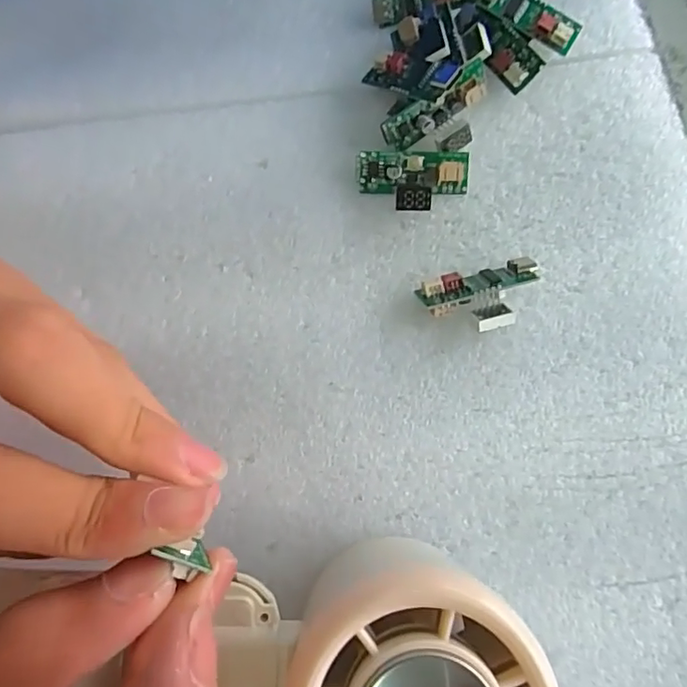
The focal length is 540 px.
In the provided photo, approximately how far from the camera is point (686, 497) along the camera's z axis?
0.167 meters

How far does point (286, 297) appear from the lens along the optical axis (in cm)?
18.2

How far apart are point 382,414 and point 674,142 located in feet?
0.473

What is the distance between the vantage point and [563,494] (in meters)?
0.166

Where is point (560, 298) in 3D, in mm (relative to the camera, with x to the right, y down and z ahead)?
(73, -15, 181)

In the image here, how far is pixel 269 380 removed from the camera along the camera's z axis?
6.84 inches

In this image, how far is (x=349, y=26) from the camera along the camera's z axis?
0.209 m

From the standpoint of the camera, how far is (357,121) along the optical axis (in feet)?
0.647

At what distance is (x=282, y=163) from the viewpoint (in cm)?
19.4

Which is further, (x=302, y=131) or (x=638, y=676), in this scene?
(x=302, y=131)

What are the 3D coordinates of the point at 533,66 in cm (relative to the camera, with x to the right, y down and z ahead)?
(6.7, -9.8, 19.1)

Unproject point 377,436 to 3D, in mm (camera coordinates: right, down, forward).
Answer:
(11, 29, 169)

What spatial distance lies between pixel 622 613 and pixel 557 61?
18.9 centimetres

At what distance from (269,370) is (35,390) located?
3.26 inches

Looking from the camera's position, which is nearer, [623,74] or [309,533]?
[309,533]

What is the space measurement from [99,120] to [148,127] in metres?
0.019

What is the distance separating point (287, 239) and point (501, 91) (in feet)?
0.319

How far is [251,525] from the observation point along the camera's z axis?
16.4 centimetres

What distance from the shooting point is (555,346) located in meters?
0.176

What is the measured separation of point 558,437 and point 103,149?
0.610ft
